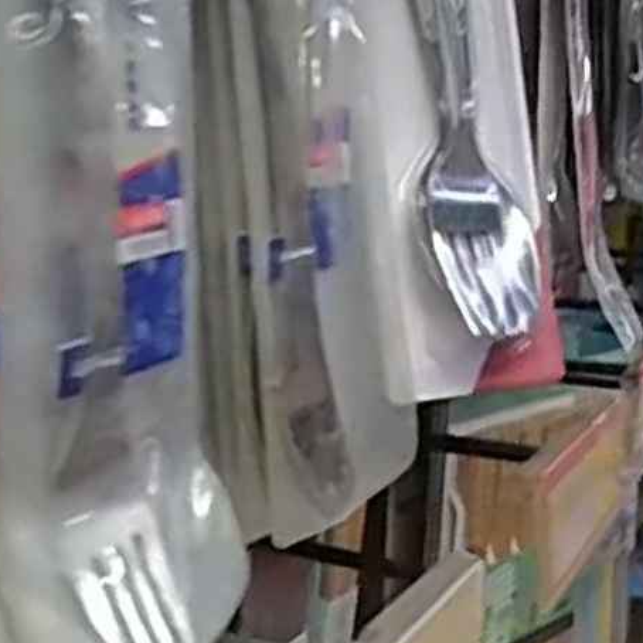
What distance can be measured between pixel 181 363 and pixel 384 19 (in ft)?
0.436

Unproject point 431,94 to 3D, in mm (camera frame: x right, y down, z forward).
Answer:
(32, -66, 320)

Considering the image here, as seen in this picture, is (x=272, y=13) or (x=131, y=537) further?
(x=272, y=13)

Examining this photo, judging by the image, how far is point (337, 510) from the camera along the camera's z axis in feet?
0.951

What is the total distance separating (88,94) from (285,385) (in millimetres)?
96

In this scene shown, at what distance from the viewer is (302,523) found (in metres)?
0.281

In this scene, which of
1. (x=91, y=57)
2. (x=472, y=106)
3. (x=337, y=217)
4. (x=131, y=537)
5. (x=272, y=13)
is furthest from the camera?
(x=472, y=106)

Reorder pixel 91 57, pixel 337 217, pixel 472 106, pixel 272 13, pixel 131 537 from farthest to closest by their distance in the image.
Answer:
pixel 472 106, pixel 337 217, pixel 272 13, pixel 131 537, pixel 91 57

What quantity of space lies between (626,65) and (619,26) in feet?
0.091

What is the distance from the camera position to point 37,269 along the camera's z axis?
0.200m

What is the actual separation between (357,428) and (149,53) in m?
0.124

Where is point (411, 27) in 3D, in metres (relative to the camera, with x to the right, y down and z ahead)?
(0.026, -0.085, 0.319)

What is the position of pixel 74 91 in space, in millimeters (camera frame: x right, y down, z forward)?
(-44, -41, 198)

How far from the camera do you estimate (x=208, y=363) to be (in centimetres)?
27.0

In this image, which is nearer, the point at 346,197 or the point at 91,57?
the point at 91,57

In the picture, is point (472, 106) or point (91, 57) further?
point (472, 106)

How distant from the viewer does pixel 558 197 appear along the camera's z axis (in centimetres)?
48.9

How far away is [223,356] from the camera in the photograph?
0.269m

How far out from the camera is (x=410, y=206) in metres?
0.311

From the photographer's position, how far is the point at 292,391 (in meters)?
0.274

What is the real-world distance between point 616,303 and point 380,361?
0.234 m

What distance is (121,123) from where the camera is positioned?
0.692ft

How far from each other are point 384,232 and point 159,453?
10.4 centimetres
